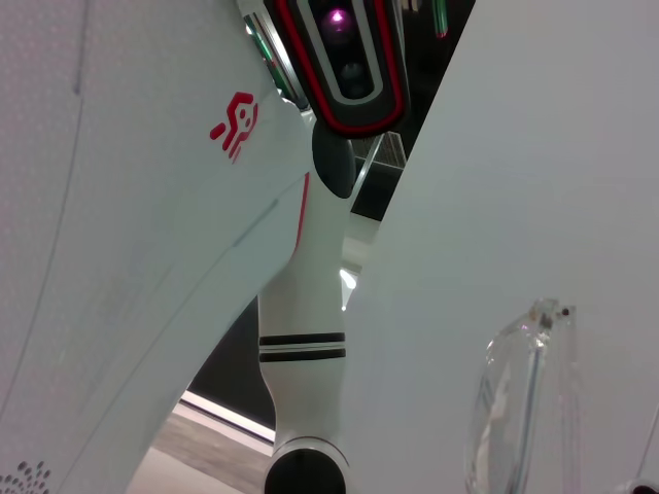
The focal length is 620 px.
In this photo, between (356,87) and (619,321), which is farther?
(619,321)

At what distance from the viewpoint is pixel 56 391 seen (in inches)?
9.49

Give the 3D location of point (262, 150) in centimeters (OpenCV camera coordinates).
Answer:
(-3.7, -4.9, 31.4)

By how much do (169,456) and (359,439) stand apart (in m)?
4.45

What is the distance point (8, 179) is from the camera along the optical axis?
18.9 cm

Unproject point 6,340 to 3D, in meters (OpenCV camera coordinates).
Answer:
(-0.109, 0.030, 0.208)

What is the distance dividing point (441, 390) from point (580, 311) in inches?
8.13

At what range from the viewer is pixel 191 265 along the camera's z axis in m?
0.30

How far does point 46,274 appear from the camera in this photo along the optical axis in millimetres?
214

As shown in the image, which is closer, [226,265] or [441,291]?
[226,265]

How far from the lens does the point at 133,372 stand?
0.29 m

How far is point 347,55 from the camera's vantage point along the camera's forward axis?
0.28 meters

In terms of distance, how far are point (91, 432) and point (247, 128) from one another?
15.1cm

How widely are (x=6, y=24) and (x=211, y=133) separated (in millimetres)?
97

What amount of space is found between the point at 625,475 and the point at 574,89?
1.725ft

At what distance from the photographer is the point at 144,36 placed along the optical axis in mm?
213

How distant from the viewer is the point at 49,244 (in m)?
0.21

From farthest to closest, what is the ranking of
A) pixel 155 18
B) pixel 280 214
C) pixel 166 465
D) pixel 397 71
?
pixel 166 465 → pixel 280 214 → pixel 397 71 → pixel 155 18

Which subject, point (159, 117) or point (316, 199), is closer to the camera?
point (159, 117)

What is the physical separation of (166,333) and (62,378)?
69mm

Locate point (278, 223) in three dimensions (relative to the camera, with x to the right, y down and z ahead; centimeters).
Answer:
(-3.6, -1.6, 39.0)

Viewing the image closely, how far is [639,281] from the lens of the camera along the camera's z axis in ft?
2.66

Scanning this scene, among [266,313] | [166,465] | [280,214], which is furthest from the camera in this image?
[166,465]
